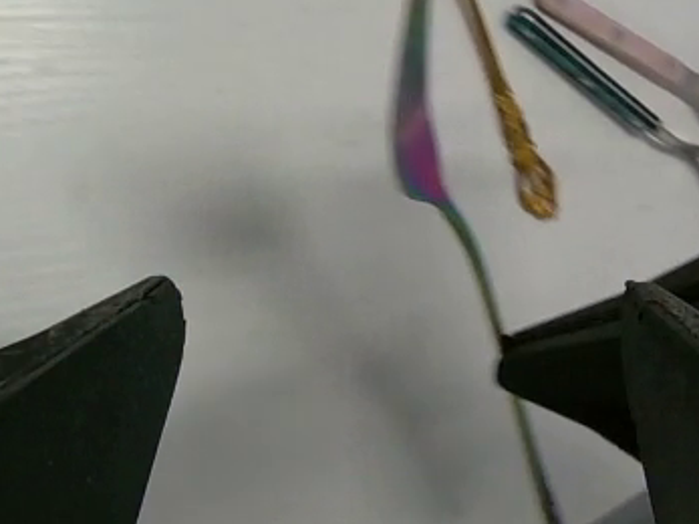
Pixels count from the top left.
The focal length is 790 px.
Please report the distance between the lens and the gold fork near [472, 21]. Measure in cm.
about 33.7 centimeters
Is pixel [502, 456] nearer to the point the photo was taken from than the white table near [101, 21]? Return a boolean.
false
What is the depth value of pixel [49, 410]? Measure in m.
about 0.104 meters
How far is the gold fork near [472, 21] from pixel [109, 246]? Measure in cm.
about 18.3 centimeters
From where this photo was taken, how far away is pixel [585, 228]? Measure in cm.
about 39.1 centimeters
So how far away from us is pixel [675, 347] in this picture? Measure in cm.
about 11.1 centimeters
